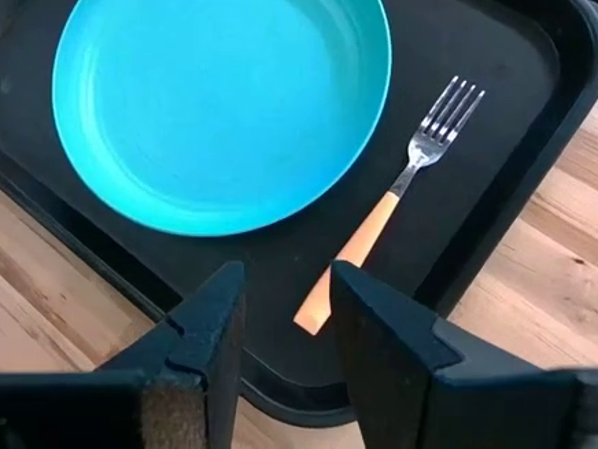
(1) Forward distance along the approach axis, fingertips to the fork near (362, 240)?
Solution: About 17.8 centimeters
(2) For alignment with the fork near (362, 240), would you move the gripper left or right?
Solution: Right
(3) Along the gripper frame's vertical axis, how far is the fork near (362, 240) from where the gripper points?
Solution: 7.4 centimeters down
